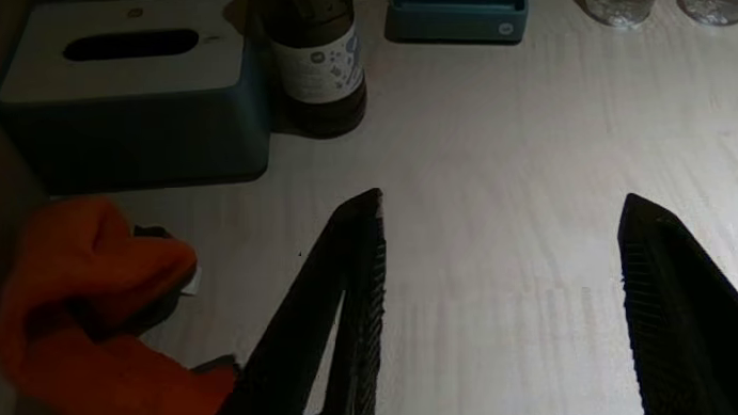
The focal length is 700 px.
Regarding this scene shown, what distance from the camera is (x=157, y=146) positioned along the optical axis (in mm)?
498

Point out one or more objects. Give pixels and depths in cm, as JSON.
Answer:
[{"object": "dark bottle", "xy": [303, 28], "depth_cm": 46.7}, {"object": "cloth", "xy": [91, 328], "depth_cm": 42.2}]

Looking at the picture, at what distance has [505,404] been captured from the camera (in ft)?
1.329

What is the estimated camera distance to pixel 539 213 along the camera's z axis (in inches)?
19.30

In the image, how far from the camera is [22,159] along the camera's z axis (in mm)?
506

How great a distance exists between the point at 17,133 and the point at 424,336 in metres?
0.300

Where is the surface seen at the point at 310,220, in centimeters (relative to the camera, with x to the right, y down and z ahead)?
(-4.0, 1.0, 50.3)

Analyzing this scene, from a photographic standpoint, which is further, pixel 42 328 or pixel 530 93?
pixel 530 93

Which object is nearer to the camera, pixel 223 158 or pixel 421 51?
pixel 223 158

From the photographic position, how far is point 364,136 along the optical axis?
0.552m

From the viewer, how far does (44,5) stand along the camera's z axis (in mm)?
527

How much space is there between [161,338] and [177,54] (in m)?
0.189

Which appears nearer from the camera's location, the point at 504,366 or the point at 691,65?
the point at 504,366

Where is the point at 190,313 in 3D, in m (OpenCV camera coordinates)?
(-0.115, 0.070, 0.466)

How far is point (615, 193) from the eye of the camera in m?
0.495

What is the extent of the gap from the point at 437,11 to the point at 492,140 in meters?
0.129

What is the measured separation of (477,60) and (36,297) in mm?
387

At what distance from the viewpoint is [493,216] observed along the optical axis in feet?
1.616
